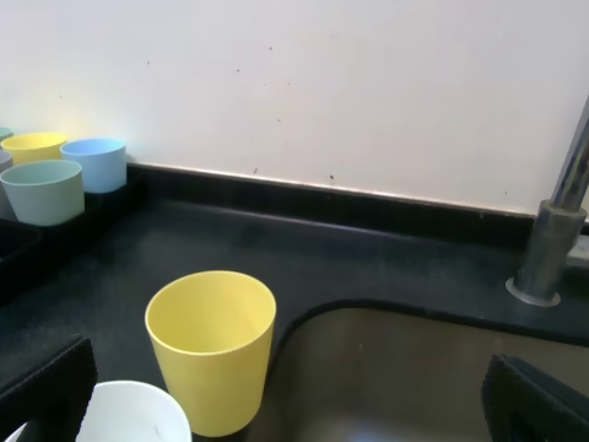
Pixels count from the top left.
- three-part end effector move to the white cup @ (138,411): left: 9.0 cm, down: 13.0 cm and forward: 8.2 cm
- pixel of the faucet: (585,184)
